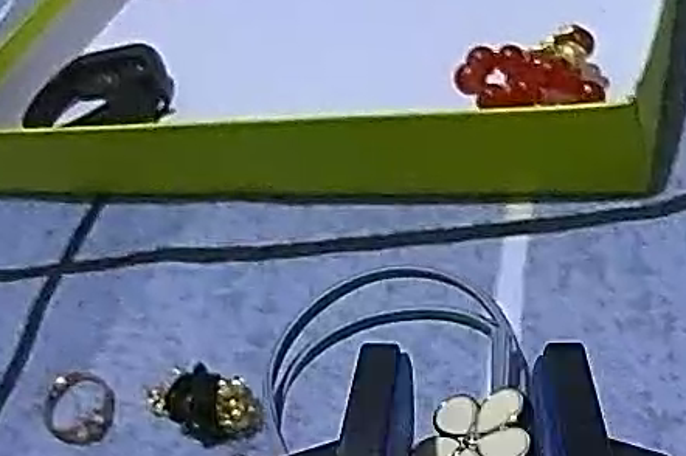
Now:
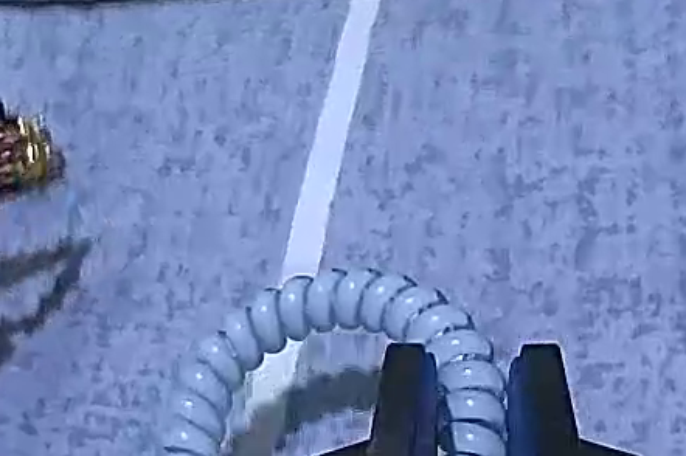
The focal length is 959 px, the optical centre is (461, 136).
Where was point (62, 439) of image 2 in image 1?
out of view
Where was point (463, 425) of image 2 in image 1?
out of view
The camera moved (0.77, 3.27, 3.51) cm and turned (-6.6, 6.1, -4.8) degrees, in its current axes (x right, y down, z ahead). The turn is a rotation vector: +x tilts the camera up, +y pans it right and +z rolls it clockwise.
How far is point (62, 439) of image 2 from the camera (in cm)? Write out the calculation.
Match in image 1: out of view, so can't triangulate
Depth ~ 15.1 cm
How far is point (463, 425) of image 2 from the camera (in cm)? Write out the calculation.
Match in image 1: out of view, so can't triangulate
Depth ~ 11.7 cm
